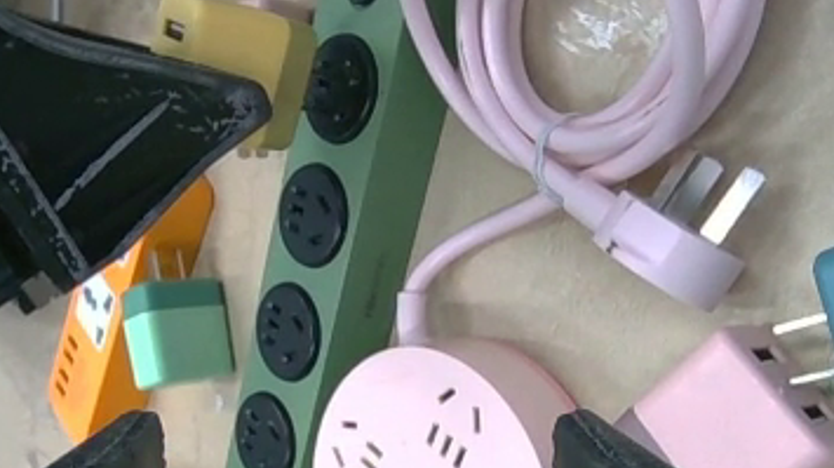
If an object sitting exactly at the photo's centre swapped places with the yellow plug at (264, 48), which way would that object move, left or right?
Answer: left
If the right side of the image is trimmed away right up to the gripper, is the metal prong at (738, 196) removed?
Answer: yes
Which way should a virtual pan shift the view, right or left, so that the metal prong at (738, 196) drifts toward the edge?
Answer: left
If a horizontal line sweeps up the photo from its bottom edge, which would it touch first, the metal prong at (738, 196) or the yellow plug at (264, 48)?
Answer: the metal prong
